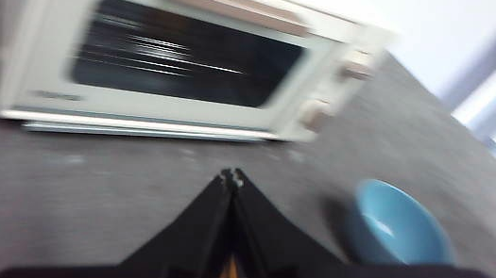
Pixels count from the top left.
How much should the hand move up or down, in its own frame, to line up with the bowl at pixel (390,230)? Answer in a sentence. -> The gripper's vertical error to the bowl at pixel (390,230), expressed in its own frame, is 257 millimeters down.
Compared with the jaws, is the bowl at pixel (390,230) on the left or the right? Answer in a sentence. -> In this image, the bowl at pixel (390,230) sits on the gripper's right.
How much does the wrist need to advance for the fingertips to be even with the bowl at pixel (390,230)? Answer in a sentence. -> In the gripper's forward direction, the gap from the tips to the bowl at pixel (390,230) measures 317 millimeters.
